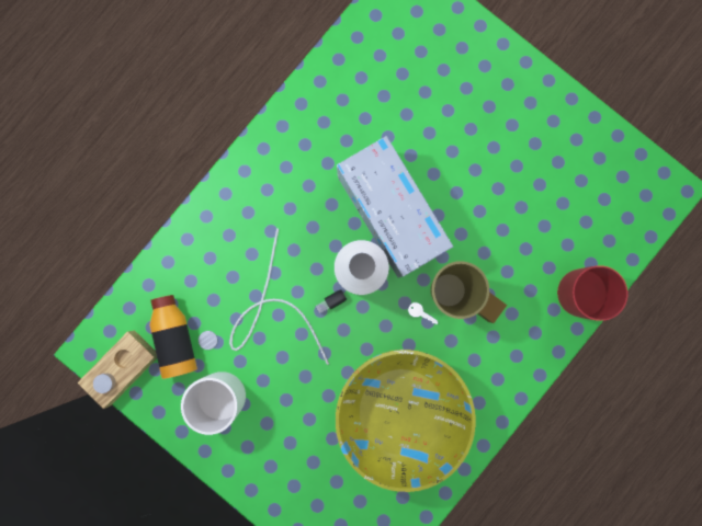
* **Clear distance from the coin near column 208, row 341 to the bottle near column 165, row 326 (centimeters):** 1.2
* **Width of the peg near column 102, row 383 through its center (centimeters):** 2.4
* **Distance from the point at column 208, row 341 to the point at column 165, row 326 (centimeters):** 6.7
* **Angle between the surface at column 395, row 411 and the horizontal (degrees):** 0
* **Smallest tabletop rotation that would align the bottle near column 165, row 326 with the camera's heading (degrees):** 16
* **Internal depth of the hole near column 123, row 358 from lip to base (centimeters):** 1.1
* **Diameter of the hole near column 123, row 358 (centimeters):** 2.4
